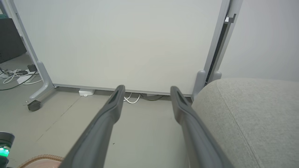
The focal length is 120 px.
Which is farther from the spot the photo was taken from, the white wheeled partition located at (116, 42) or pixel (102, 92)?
pixel (102, 92)
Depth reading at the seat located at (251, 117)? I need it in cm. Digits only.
19.6
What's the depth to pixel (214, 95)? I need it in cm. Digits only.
28.8
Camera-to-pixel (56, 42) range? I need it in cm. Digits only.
60.3
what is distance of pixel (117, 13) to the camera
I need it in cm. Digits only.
49.5
